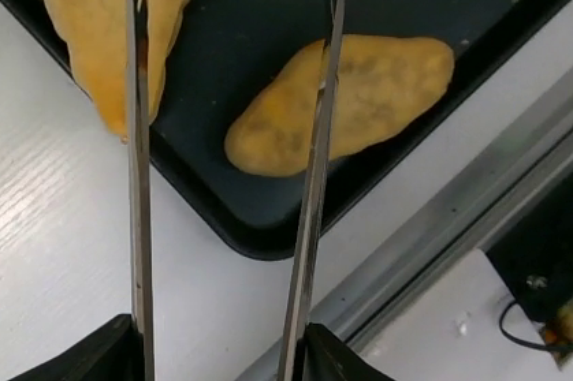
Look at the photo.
On which side of the oval bread at (393,77), right or left as the camera sees it, should a brace go so it doesn't tip when the gripper pushes it sideways? Right
Is a rightward sweep from the image centre the one that risks meeting the oval bread at (393,77)? Yes
